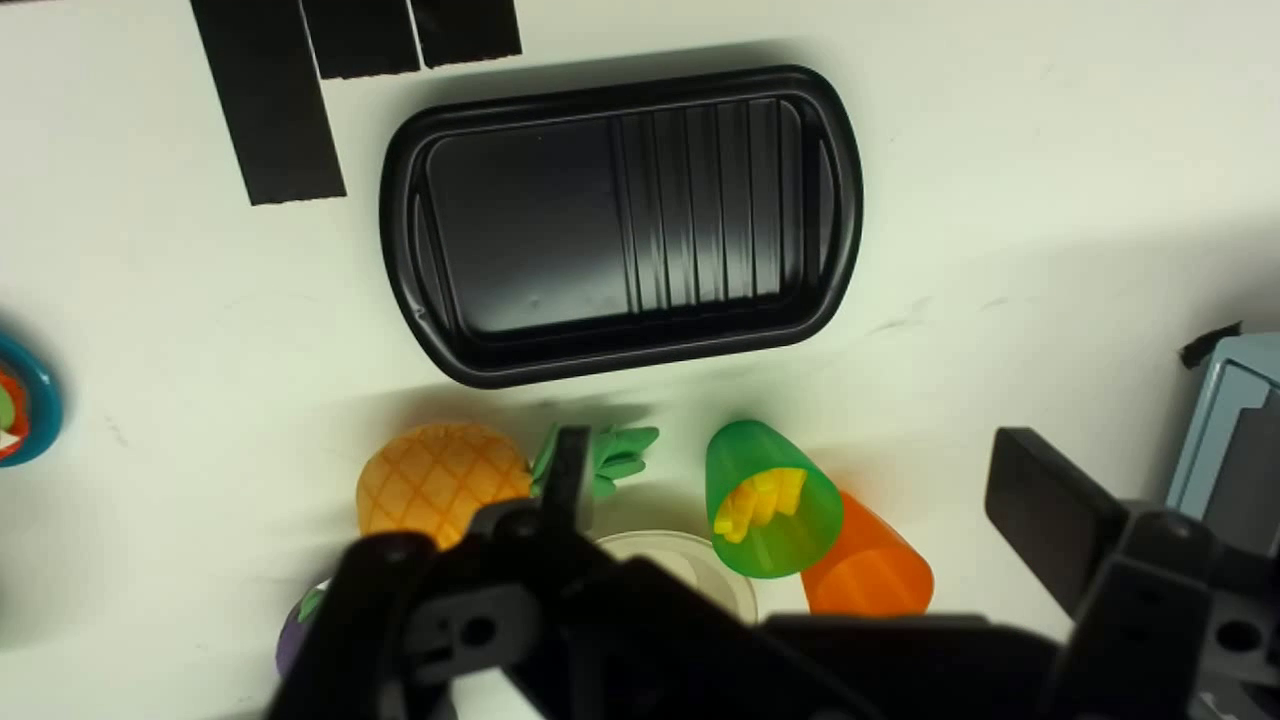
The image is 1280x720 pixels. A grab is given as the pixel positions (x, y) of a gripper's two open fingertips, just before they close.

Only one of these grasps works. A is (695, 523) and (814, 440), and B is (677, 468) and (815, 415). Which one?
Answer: A

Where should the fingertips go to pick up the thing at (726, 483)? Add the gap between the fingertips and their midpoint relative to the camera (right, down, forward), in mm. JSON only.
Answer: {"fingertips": [[697, 520], [829, 461]], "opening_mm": 90, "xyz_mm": [75, 81, 456]}

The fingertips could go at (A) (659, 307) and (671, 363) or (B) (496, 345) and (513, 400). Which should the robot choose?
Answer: A

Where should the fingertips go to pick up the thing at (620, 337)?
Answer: [[601, 393], [618, 288]]

